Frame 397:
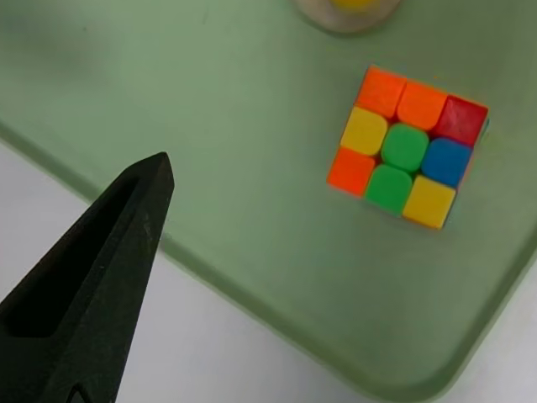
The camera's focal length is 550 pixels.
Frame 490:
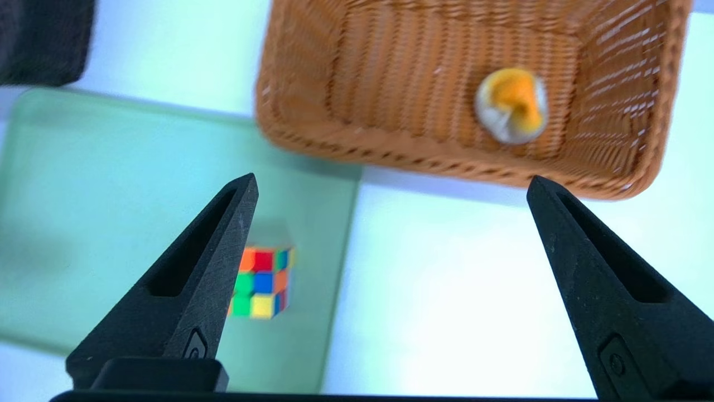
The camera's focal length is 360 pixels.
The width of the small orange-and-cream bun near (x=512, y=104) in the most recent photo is 2.4 inches.
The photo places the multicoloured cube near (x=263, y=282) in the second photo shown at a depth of 11.6 inches.
